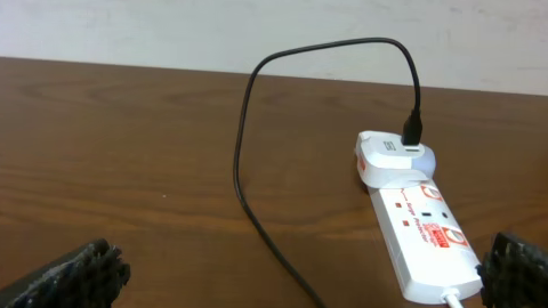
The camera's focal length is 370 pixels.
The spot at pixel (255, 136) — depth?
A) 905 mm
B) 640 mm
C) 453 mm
C)

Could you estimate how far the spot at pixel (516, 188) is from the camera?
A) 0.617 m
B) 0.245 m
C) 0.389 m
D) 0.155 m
C)

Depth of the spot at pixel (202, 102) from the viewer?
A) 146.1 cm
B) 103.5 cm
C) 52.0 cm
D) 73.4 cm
C)

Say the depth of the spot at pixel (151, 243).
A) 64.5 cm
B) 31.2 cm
B)

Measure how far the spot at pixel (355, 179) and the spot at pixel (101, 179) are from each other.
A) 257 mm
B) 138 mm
A)

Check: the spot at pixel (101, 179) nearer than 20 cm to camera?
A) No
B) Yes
A)

